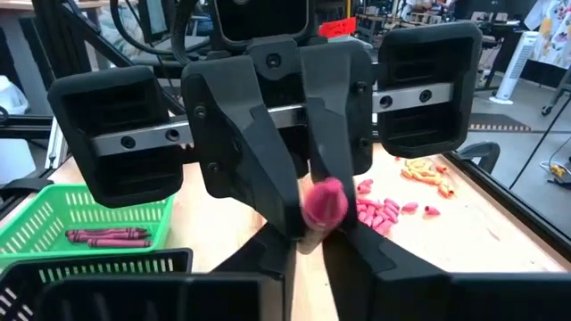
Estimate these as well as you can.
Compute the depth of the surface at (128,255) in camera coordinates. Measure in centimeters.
26.0 centimeters.
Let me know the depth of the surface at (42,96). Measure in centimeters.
201.1 centimeters.
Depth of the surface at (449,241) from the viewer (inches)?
15.2 inches.
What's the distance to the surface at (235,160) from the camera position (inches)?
5.1 inches.
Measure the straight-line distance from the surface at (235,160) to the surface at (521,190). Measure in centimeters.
263.8 centimeters.
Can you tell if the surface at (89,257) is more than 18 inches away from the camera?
No.
